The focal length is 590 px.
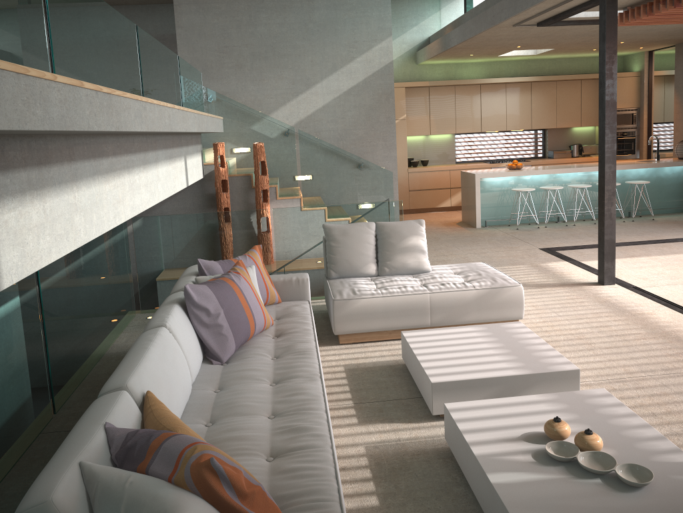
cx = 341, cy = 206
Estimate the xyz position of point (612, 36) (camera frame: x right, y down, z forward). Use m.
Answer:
(2.64, -1.66, 5.75)

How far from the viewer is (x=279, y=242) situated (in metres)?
5.98

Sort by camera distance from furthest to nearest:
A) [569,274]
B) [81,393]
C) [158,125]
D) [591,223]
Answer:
[591,223] → [569,274] → [81,393] → [158,125]

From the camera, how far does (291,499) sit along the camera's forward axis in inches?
84.9

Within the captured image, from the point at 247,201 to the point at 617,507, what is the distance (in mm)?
6255

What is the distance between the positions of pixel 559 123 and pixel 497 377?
9.65 metres

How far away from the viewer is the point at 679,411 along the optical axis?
11.3 feet

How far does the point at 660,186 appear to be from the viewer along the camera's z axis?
33.3ft

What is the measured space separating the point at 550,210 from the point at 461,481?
7308 mm

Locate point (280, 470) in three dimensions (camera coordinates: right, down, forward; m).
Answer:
(-0.24, 1.04, 2.33)

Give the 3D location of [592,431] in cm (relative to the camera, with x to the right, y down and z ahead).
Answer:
(112, 101, 264)

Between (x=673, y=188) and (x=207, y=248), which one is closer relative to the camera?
(x=207, y=248)

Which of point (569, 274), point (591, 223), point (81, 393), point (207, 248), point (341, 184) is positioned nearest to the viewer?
point (81, 393)

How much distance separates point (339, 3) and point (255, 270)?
5.99m

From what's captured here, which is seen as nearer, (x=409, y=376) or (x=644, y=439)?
(x=644, y=439)

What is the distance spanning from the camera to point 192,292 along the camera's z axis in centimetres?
350

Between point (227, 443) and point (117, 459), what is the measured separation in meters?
0.69

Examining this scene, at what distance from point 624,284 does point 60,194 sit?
5.43 metres

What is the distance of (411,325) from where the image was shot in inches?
188

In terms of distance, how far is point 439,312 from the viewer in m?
4.77

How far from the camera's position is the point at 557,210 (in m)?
9.75

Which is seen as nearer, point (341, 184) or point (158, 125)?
point (158, 125)

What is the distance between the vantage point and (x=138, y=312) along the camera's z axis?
5987mm
